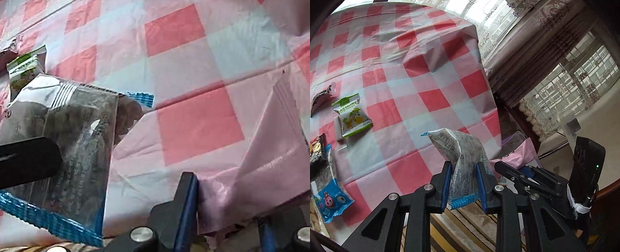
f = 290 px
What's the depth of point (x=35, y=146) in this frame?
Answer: 12.2 cm.
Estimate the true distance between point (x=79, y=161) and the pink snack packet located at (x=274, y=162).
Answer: 8.6 cm.
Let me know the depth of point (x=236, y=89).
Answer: 20.1 cm.
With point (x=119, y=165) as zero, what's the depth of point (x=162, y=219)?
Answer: -11.6 cm.
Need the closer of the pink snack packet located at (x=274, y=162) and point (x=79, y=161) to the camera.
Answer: The pink snack packet located at (x=274, y=162).
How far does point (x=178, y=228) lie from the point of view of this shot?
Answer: 8.8 cm.
